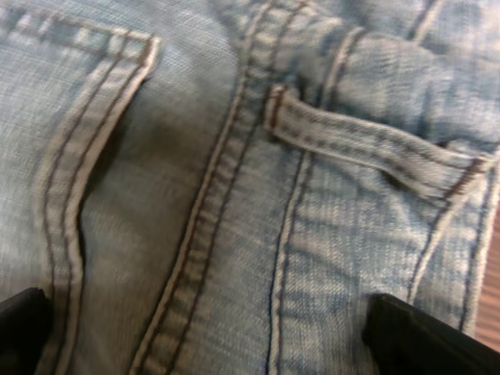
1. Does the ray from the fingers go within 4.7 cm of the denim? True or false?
True
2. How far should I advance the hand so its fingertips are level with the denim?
3.1 cm
